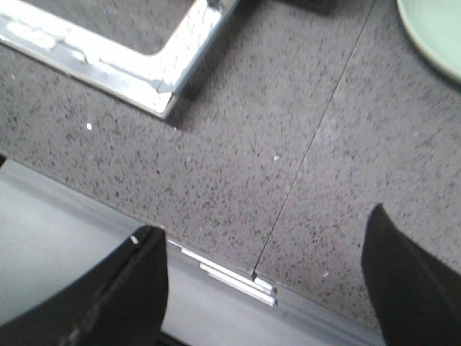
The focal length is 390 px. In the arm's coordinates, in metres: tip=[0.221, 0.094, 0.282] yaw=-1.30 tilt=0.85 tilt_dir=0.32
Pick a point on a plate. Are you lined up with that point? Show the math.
Plate: pixel (455, 3)
Going straight down, the gripper lands at: (279, 311)
Gap right in the picture ≈ 0.171 m
Gap up in the picture ≈ 0.256 m
Picture right, in the arm's axes = (cos(yaw), sin(yaw)) = (cos(-1.30), sin(-1.30)) = (0.267, -0.964)
Picture up, in the arm's axes = (-sin(yaw), cos(yaw)) = (0.964, 0.267)
Move = gap right × picture right + gap up × picture up = 0.171 × (0.267, -0.964) + 0.256 × (0.964, 0.267) = (0.292, -0.096) m
New position = tip + move = (0.221, 0.094) + (0.292, -0.096) = (0.513, -0.002) m
Length of the move = √(0.292² + (-0.096)²) = 0.307 m
Lined up (within 0.02 m)? 0.307 ≥ 0.02, so no
